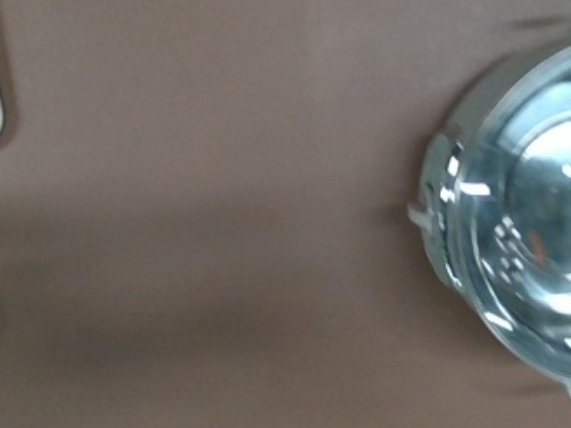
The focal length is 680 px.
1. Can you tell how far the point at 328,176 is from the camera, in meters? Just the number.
0.577
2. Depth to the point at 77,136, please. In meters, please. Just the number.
0.591
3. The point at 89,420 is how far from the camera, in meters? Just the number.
0.634
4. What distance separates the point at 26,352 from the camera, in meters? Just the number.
0.629
